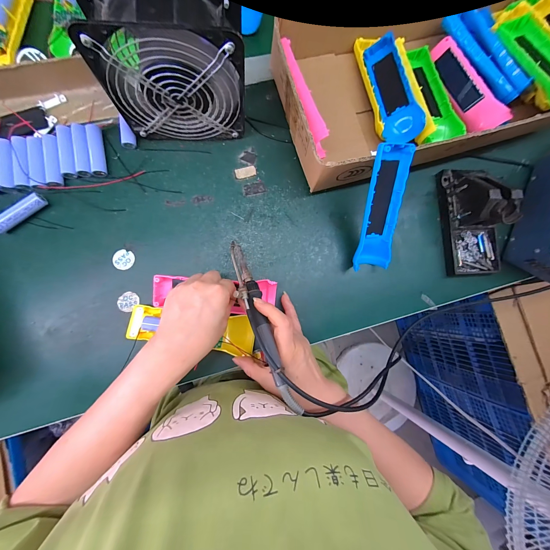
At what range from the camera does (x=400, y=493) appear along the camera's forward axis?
0.871ft

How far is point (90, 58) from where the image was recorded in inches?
9.18

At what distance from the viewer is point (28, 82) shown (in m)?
0.316

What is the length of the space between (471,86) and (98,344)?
24.68 inches

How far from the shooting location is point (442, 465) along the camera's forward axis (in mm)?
1004

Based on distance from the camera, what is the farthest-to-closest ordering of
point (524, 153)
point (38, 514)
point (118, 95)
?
point (524, 153), point (118, 95), point (38, 514)

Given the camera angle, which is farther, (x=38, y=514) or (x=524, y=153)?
(x=524, y=153)

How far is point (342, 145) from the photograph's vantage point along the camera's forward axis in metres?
0.362

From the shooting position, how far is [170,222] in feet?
1.132

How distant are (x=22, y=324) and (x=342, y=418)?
0.413 meters

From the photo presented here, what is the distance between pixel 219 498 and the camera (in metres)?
0.160

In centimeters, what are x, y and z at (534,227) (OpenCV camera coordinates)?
(37.1, -6.8, 35.8)

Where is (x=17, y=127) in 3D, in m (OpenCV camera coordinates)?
(-0.330, -0.189, 0.319)

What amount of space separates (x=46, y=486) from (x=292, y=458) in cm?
21.4

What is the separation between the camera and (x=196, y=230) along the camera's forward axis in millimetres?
348

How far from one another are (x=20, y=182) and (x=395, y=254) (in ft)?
1.701

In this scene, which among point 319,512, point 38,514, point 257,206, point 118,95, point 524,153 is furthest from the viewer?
point 524,153

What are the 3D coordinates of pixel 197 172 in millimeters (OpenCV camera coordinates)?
(-110, -145, 354)

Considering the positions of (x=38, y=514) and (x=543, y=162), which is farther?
(x=543, y=162)

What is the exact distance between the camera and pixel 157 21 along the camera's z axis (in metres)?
0.212

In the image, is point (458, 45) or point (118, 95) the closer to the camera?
point (118, 95)

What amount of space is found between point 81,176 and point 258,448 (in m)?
0.390

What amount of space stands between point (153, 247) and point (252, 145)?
0.204m
